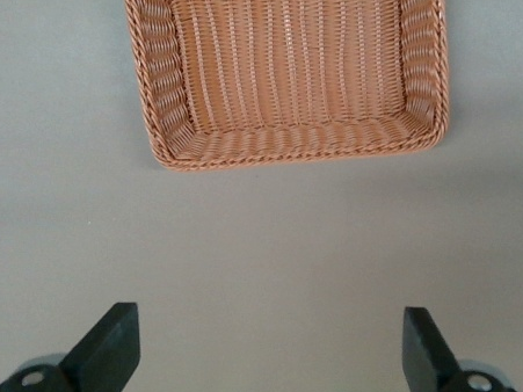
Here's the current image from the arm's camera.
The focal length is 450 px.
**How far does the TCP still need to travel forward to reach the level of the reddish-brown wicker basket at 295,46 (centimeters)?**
40.2

